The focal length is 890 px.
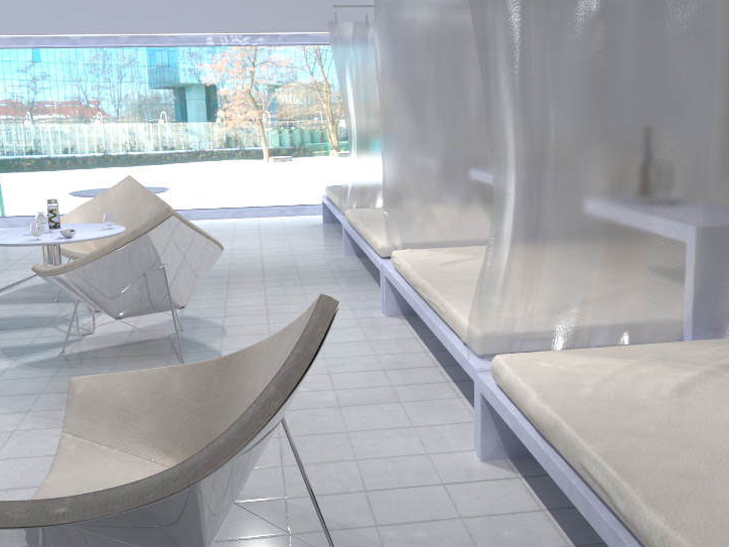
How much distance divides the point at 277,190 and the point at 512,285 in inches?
356

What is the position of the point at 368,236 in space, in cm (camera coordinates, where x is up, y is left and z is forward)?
(24, -2, 580)

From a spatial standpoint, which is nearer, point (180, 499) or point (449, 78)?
point (180, 499)

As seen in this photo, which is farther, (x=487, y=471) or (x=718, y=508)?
(x=487, y=471)

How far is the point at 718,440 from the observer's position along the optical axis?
2.06 m

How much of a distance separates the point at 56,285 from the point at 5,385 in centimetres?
54

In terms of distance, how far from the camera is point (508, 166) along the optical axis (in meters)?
2.92

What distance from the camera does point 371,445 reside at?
3181 millimetres

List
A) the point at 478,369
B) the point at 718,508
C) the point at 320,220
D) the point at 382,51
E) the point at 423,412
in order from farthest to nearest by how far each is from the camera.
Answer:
the point at 320,220
the point at 382,51
the point at 423,412
the point at 478,369
the point at 718,508

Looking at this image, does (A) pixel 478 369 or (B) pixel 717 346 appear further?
(A) pixel 478 369

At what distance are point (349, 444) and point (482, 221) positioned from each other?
7.62 feet

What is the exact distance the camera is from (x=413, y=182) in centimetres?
511

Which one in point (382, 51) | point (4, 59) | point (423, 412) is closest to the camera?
point (423, 412)

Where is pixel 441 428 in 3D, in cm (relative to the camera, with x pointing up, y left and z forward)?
(-58, -29, 333)

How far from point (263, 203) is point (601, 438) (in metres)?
9.96

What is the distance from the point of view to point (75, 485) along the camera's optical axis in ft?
7.22

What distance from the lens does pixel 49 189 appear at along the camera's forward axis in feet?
37.4

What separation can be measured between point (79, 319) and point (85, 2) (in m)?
5.27

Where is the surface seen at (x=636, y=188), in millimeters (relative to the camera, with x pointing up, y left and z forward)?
(285, -916, 2976)

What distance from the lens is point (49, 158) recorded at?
11347 millimetres

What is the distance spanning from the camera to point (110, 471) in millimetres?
2277

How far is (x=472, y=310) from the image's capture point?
3.01 metres

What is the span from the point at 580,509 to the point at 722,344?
3.57ft
